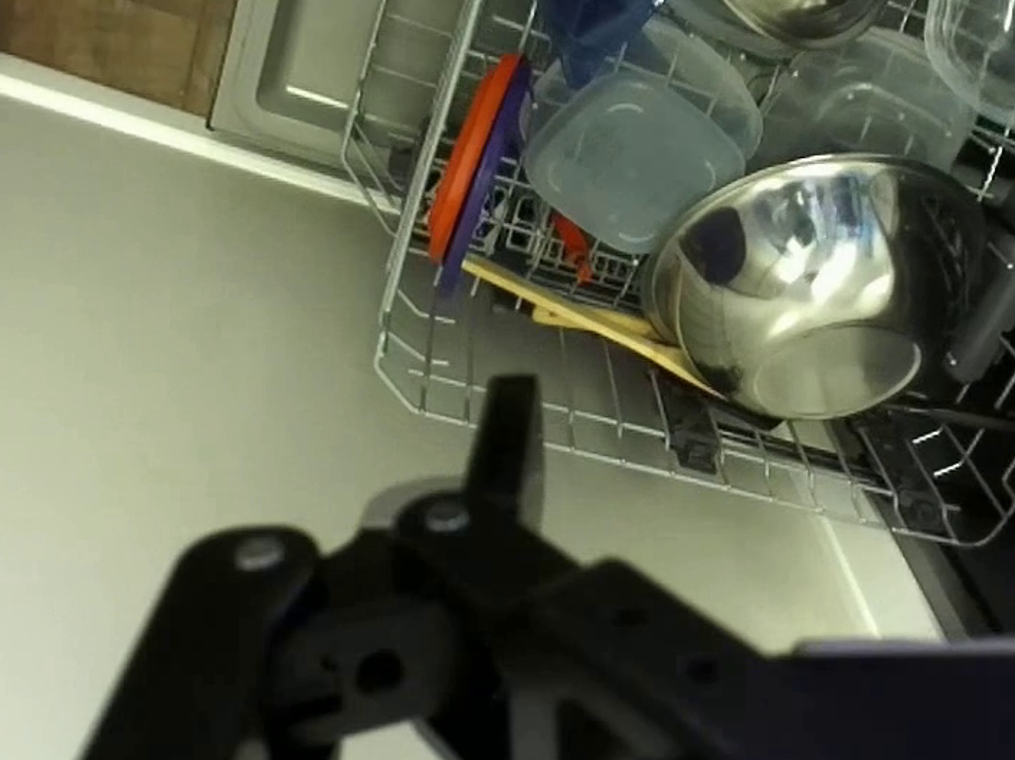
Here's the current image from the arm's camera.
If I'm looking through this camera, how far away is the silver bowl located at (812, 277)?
Approximately 82.4 cm
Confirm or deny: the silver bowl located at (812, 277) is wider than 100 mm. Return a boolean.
True
